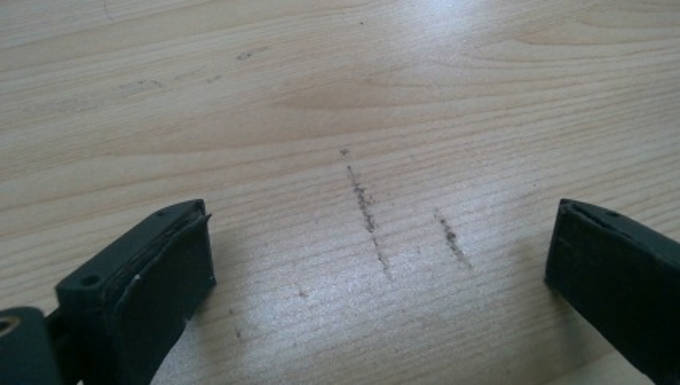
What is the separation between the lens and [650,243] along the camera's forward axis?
6.3 centimetres

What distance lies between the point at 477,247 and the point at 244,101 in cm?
9.1

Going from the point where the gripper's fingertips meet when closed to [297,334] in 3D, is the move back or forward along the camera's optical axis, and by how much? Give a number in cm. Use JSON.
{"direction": "back", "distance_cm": 2.1}

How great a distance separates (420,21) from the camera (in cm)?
14.0

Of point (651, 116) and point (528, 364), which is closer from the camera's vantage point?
point (528, 364)

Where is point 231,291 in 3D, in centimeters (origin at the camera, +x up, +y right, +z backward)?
(-2.8, -3.0, -9.6)

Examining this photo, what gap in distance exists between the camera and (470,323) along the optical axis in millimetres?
93

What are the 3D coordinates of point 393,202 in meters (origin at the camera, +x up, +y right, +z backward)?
(-0.003, 0.017, -0.107)

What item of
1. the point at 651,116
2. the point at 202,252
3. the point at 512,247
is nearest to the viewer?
the point at 202,252

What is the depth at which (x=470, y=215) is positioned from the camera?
4.16 inches

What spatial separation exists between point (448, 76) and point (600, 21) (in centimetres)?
7.0

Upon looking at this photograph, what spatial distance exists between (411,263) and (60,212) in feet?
0.352

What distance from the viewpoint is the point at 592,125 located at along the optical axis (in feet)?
0.396

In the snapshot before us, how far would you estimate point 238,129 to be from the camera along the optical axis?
0.119m

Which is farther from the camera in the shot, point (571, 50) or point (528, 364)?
point (571, 50)

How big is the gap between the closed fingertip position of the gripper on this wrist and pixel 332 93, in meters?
0.046

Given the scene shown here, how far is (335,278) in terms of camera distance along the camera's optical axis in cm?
9.8

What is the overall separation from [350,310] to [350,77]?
0.082 m

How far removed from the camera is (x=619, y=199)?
109 mm

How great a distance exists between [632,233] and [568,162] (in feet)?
0.180

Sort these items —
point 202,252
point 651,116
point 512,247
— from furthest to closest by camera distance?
point 651,116 → point 512,247 → point 202,252

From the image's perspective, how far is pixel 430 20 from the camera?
140mm

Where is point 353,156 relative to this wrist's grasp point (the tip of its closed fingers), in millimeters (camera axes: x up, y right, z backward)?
(18, -6, -2)

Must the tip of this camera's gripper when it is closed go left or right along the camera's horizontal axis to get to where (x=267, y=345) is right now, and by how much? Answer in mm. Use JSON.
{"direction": "left", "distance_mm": 29}

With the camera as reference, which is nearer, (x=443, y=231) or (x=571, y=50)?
(x=443, y=231)

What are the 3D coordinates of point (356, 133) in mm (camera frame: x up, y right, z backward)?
(20, 6, -118)

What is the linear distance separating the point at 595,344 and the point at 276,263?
88mm
